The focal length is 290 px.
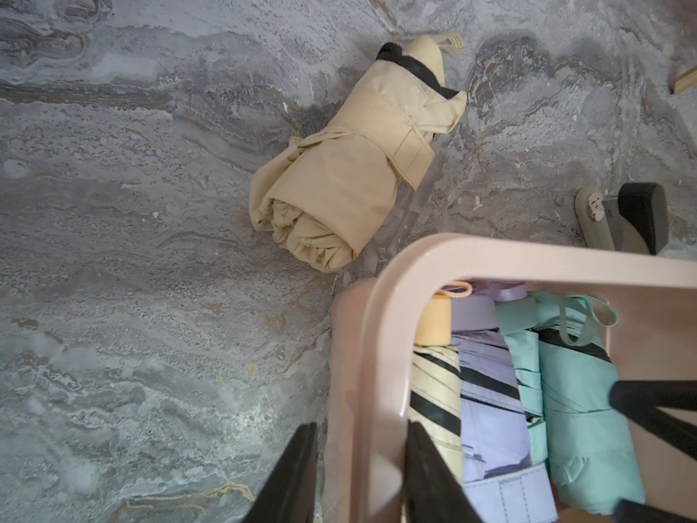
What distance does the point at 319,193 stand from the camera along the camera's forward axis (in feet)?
0.537

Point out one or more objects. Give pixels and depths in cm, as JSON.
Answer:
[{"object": "beige umbrella", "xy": [355, 162], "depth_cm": 17.3}]

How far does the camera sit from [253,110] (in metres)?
0.207

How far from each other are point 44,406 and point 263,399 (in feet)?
0.399

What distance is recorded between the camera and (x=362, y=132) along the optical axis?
6.94 inches

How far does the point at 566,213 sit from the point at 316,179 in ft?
0.909

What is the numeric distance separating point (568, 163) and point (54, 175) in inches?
16.46

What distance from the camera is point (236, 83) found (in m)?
0.204

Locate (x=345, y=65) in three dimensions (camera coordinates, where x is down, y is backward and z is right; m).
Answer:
(-0.140, -0.227, -0.002)

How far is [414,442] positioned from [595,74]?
0.410m

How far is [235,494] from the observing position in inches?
8.02

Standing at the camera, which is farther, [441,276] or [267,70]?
[267,70]

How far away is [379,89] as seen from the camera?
0.182 meters

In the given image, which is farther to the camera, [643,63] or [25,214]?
[643,63]

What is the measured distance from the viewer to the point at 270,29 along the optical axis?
0.691ft

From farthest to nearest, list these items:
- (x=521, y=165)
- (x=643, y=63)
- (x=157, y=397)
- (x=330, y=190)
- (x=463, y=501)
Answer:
(x=643, y=63) > (x=521, y=165) > (x=157, y=397) > (x=330, y=190) > (x=463, y=501)

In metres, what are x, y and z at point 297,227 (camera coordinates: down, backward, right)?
(-0.017, -0.165, -0.028)

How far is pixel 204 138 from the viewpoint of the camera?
7.82 inches
